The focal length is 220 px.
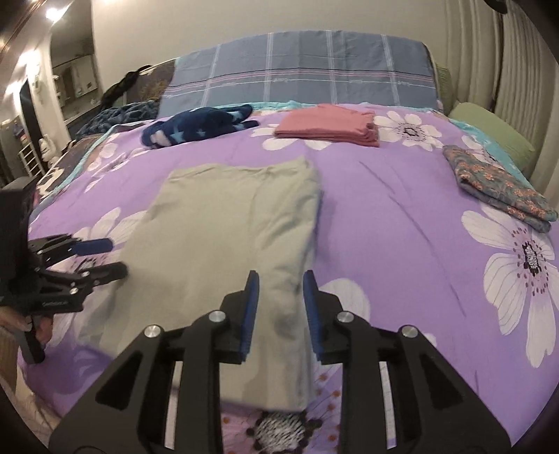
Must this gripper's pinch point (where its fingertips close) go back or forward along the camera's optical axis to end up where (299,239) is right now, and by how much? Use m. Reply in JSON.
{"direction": "forward", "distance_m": 0.066}

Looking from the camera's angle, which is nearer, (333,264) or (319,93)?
(333,264)

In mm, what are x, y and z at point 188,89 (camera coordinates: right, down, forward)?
(-484, -702, 903)

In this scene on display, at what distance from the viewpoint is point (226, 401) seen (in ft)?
0.368

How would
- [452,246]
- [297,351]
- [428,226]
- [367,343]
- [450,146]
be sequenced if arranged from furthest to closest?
[450,146] → [428,226] → [452,246] → [297,351] → [367,343]

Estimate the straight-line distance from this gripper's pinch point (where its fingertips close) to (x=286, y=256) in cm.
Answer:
5.5

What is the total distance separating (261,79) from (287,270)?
1.004 metres

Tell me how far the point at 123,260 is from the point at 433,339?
0.330 meters

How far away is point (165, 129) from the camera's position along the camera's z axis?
501 millimetres

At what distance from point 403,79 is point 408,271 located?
1089mm

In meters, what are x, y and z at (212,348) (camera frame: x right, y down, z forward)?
(-0.023, 0.042, 0.061)

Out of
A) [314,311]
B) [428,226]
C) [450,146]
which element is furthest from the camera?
[450,146]

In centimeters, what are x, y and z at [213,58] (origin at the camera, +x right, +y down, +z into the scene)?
(-36.8, -90.7, 89.2)

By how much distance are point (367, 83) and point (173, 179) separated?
98.2cm

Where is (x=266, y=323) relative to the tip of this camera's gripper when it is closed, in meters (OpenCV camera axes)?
(-0.012, 0.038, 0.018)

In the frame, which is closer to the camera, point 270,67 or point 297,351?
point 297,351

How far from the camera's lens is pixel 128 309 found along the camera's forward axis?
0.160 meters

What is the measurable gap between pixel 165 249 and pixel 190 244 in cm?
3.3

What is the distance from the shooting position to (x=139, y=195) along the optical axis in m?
0.319

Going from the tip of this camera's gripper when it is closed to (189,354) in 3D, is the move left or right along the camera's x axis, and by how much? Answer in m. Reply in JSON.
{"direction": "left", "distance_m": 0.030}

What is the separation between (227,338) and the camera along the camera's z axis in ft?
0.226

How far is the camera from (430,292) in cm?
14.6

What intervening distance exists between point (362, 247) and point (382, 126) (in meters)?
0.501

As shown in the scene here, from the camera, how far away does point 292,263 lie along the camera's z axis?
17.8 centimetres

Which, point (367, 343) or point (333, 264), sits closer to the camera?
point (367, 343)

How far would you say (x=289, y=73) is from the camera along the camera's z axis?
85.0 cm

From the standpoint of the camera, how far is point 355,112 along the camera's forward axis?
1.662 feet
